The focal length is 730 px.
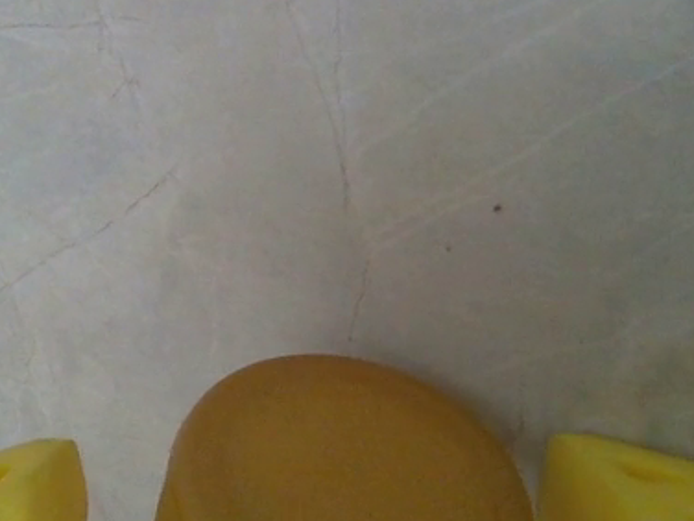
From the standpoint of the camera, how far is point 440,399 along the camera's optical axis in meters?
0.090

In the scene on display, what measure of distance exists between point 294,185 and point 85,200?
4.4 cm

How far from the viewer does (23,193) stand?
129 mm

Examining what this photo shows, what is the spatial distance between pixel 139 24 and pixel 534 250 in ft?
0.203

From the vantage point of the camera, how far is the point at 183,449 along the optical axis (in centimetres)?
7.8

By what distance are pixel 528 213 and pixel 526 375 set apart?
0.071ft

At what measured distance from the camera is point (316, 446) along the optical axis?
0.079m

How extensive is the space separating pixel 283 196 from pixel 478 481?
0.144 feet

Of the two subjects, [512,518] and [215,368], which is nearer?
[512,518]

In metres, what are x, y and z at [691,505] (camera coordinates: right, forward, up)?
(0.033, 0.075, -0.024)

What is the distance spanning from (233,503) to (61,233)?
0.075 metres

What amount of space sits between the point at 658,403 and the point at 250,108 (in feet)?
0.200

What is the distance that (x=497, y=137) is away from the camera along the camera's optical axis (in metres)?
0.081

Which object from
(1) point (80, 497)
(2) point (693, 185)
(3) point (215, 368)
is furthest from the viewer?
(3) point (215, 368)

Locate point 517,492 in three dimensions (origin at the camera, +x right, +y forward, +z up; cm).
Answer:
(1.8, 8.2, -2.5)

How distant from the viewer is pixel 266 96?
9.4 centimetres

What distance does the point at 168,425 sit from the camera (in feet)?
0.443

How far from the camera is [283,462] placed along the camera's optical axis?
0.076 metres

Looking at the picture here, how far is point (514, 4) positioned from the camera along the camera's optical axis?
0.074m

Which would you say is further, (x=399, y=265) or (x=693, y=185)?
(x=399, y=265)

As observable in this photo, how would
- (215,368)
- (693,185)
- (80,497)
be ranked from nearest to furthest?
(693,185) → (80,497) → (215,368)

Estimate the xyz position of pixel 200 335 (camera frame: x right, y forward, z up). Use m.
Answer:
(-0.024, 0.120, -0.012)

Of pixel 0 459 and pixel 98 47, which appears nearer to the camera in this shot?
pixel 0 459
